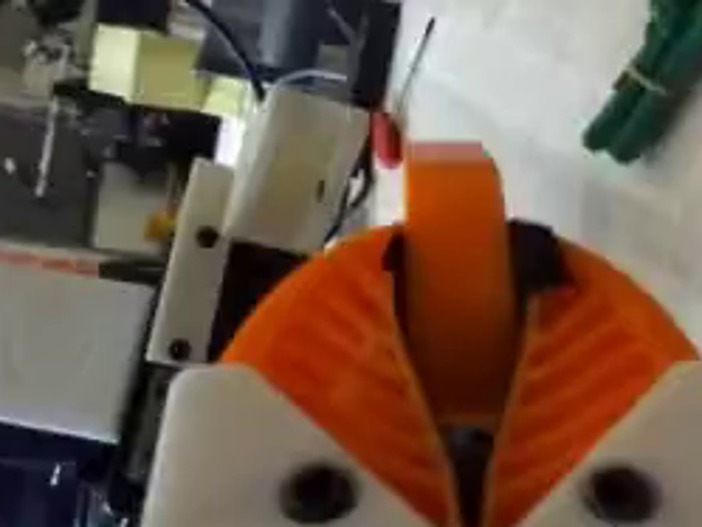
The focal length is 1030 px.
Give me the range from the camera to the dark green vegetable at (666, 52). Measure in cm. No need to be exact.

Roughly 40 cm

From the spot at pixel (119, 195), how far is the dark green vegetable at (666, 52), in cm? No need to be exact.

Roughly 517 cm

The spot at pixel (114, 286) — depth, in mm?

Roughly 381 mm

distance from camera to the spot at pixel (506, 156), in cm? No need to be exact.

Roughly 61 cm

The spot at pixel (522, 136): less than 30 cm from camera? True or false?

False

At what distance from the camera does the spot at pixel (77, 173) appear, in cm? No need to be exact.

Roughly 538 cm

